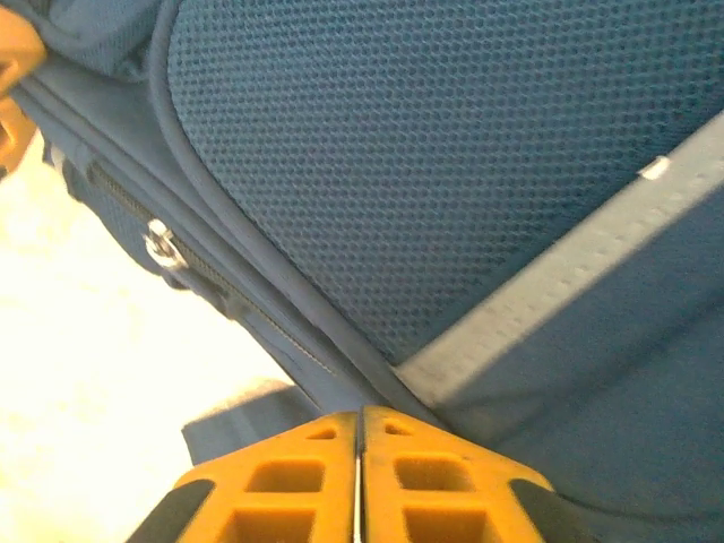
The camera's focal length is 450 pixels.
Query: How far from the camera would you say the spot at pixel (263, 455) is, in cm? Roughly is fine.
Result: 7
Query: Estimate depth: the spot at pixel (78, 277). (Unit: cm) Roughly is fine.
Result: 32
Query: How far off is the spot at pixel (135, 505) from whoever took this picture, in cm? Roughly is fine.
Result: 30
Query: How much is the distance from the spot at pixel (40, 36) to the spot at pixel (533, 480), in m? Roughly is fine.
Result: 0.17
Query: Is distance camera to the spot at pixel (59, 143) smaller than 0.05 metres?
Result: no
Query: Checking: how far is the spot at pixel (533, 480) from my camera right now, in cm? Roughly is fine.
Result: 6
